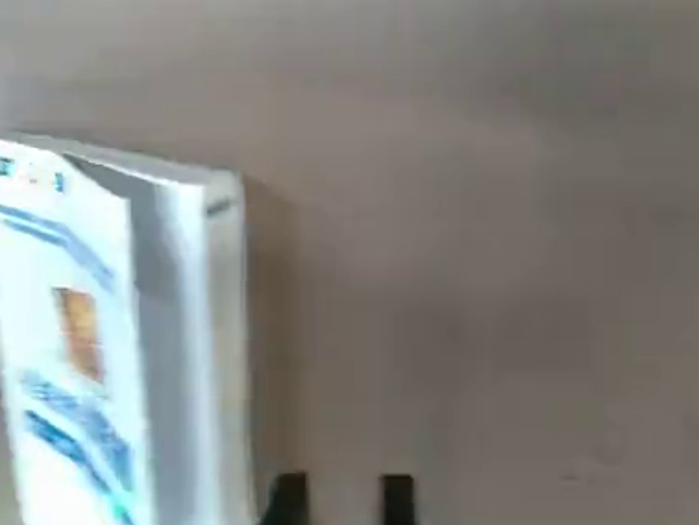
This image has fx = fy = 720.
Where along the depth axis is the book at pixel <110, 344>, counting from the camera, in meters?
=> approx. 0.307 m
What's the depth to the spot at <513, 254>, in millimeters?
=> approx. 230 mm
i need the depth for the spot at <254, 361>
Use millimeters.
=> approx. 312 mm
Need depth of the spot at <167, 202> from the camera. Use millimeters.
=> approx. 285 mm
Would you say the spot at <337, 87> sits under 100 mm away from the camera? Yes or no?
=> no
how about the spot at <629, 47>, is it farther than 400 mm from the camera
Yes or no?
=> no
